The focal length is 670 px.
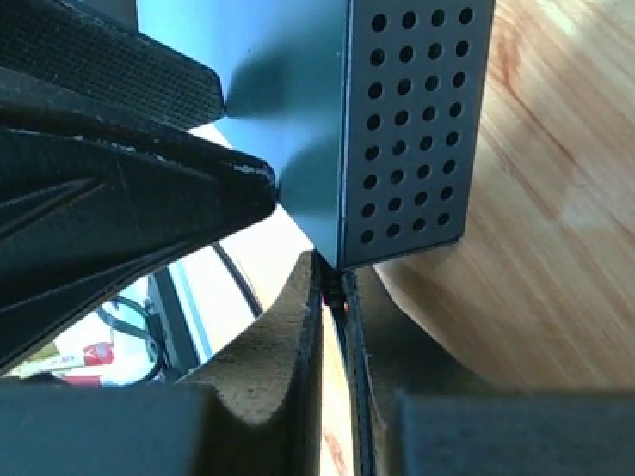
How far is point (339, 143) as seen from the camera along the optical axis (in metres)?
0.100

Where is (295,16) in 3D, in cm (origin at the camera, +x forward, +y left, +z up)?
(10.4, 0.4, 3.6)

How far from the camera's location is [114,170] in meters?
0.102

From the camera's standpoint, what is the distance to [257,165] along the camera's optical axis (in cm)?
12.3

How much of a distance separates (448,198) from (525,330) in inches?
0.98

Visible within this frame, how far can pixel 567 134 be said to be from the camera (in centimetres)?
9.0

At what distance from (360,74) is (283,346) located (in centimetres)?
4.0

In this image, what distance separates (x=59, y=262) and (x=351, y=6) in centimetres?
6.3

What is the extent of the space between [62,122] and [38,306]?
3.7 centimetres

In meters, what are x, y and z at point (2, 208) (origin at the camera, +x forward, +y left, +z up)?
(0.097, 0.045, 0.004)

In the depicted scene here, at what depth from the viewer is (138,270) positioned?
0.119m

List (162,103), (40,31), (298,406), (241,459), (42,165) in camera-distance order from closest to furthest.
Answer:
(241,459), (298,406), (42,165), (40,31), (162,103)

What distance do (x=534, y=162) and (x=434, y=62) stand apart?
0.069ft

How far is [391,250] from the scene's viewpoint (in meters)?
0.112

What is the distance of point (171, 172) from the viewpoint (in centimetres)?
10.9

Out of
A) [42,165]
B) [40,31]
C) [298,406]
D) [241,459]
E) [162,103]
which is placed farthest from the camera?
[162,103]

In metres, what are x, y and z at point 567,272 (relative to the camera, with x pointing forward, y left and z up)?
(0.096, -0.036, -0.005)

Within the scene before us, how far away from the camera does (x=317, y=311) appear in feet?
0.381

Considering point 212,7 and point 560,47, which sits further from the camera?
point 212,7

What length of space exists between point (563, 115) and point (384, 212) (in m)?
0.032

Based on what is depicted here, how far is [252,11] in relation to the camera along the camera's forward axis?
0.122 meters

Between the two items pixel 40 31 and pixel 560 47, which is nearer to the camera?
pixel 560 47
